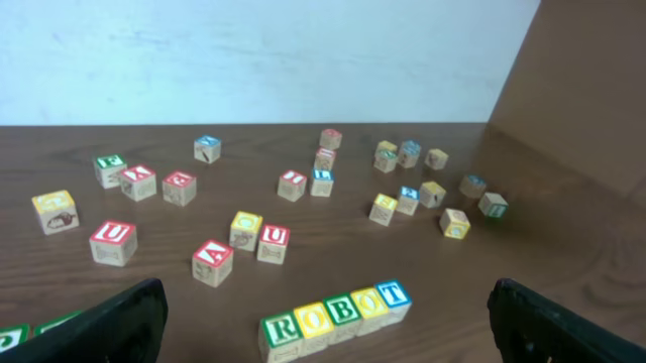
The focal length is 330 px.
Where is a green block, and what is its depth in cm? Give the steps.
Pixel: (344, 313)
Edges: (335, 296), (348, 322)
Apparent size = sqrt((348 - 335)^2 + (322 - 296)^2) = 29 px
Physical size ≈ 2.7 cm
Distance = focal length * physical size / apparent size = 330 * 2.7 / 29 = 30.7 cm
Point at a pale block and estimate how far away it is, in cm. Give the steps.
Pixel: (214, 255)
Edges: (202, 282), (221, 244)
Apparent size = sqrt((221 - 202)^2 + (282 - 244)^2) = 42 px
Physical size ≈ 4.1 cm
Distance = focal length * physical size / apparent size = 330 * 4.1 / 42 = 32.2 cm
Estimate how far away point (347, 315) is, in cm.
29.9
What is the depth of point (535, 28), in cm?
91.1
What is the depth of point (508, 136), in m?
0.97
